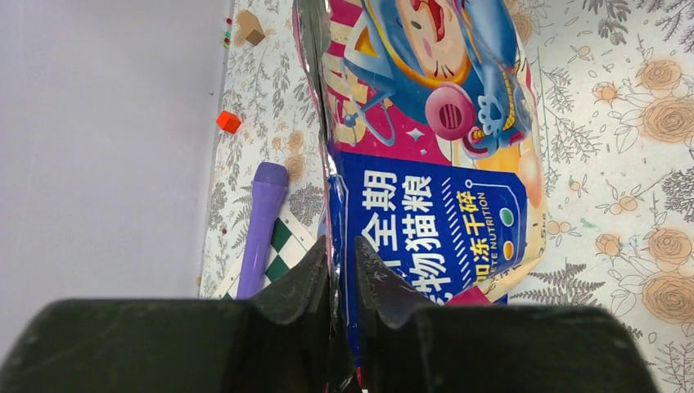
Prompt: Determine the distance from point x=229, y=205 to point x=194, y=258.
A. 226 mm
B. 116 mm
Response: B.

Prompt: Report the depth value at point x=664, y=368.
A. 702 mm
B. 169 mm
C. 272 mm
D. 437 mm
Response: C.

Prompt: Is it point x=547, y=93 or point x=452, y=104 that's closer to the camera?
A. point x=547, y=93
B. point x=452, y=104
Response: B.

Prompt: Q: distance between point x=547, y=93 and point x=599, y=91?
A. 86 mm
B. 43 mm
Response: B.

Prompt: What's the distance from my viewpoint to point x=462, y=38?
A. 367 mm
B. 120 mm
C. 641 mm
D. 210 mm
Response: D.

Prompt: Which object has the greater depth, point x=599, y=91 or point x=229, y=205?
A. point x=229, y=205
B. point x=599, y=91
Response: A.

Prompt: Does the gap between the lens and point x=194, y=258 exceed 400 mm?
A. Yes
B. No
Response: A.

